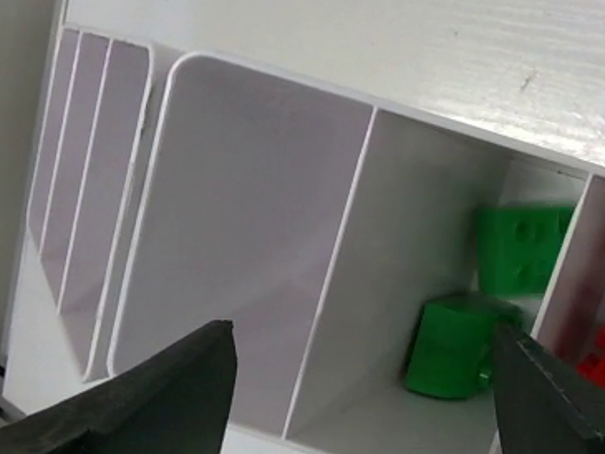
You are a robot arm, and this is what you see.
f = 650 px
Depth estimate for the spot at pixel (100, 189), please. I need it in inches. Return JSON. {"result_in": 8.7}
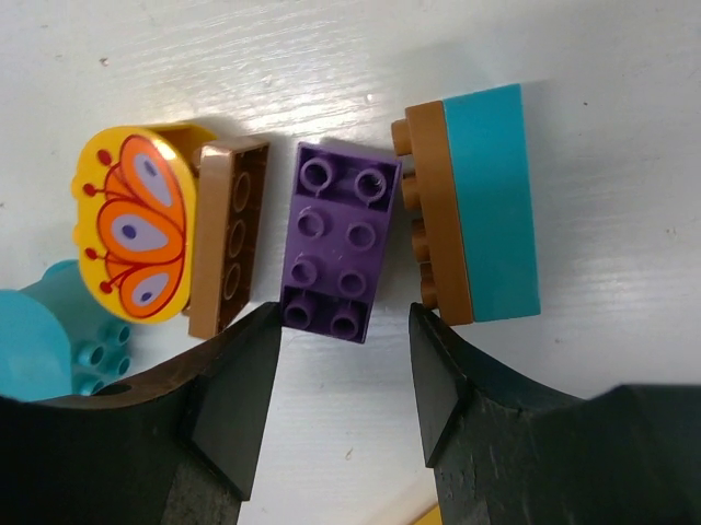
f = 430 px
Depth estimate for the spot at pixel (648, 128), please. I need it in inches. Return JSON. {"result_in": 5.1}
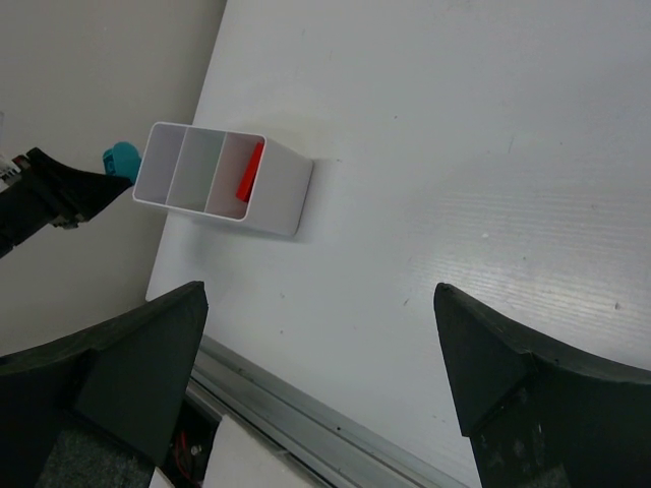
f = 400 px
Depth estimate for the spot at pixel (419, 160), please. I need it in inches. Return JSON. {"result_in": 13.9}
